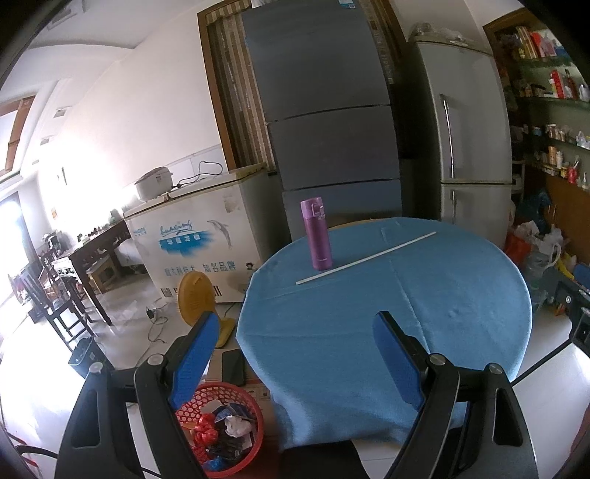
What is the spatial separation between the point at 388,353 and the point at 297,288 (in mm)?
532

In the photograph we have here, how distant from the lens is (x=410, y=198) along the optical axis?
1516 millimetres

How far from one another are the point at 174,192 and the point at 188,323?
0.773 metres

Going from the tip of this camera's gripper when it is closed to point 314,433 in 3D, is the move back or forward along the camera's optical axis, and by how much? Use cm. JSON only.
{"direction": "forward", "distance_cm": 15.7}

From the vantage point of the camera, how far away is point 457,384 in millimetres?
56

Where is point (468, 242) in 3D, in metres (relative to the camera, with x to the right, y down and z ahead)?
(0.609, -0.039, 0.617)

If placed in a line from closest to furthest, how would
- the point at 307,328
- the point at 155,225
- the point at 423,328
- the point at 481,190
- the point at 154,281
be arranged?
1. the point at 423,328
2. the point at 307,328
3. the point at 481,190
4. the point at 155,225
5. the point at 154,281

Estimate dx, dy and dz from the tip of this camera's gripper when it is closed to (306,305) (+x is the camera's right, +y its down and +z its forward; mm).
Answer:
(32, 95, 423)

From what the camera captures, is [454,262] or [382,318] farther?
[454,262]

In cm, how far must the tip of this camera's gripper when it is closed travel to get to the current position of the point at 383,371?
32.1

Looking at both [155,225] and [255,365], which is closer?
[255,365]

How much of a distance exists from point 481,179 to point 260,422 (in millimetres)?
1289

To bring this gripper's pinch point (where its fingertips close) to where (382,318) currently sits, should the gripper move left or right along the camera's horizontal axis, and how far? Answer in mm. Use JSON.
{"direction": "right", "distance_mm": 44}

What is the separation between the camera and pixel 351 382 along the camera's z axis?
1.123 ft

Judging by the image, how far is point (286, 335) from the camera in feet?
1.567

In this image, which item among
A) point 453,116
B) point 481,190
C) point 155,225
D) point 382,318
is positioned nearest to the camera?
point 382,318

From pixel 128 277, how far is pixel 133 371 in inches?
129.58

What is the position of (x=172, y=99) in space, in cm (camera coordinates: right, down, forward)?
(-110.4, -139.5, 147.5)

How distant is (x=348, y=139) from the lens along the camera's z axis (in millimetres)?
861

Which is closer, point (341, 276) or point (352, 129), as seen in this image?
point (341, 276)

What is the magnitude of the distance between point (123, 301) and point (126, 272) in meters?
0.838

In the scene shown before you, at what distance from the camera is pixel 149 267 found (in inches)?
60.16

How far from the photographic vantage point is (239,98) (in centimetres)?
146.1

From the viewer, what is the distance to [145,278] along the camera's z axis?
7.687 ft

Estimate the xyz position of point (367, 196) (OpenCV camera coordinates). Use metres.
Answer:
(0.334, -0.260, 0.969)

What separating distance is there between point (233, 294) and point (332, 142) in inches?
44.42

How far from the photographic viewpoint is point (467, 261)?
53.3 centimetres
